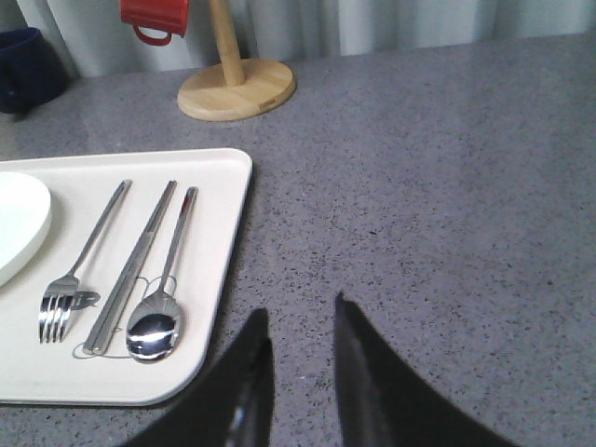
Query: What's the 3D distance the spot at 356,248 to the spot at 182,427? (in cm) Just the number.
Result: 29.7
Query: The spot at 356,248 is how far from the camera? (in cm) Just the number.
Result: 35.6
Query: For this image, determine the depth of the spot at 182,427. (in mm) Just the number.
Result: 66
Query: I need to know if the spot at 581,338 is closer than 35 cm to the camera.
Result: yes
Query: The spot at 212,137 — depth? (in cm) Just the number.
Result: 50.9
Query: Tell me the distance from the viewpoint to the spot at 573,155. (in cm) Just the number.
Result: 41.1
